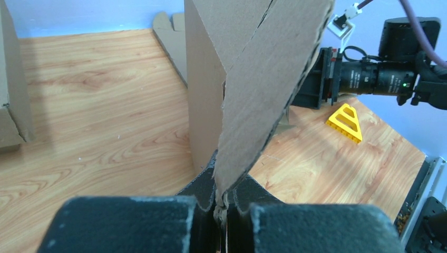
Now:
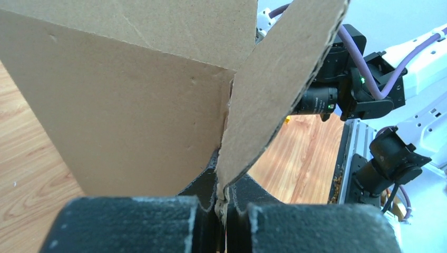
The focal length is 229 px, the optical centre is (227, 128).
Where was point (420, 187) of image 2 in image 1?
out of view
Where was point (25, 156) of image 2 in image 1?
[128, 116]
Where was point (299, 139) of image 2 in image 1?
[367, 163]
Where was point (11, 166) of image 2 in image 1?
[118, 122]
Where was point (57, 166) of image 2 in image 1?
[148, 131]
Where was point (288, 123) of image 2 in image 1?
[358, 143]
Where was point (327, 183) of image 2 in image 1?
[389, 218]
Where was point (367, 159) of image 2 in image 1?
[445, 207]
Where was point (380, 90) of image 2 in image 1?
out of view
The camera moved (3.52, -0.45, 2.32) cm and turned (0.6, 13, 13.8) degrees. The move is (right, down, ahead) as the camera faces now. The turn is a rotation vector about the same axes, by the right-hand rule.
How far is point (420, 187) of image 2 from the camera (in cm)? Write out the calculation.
Match in image 1: out of view, so can't triangulate
Estimated depth ≈ 58.7 cm
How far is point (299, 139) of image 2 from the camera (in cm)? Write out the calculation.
Match in image 1: (367, 163)
Lens distortion: small
With the camera's turn undone = (367, 163) rotated by (-0.6, -13, -13.8) degrees = (308, 137)
Parallax in x = 308 − 299 = 9 px, too small to triangulate
Estimated depth ≈ 57.3 cm
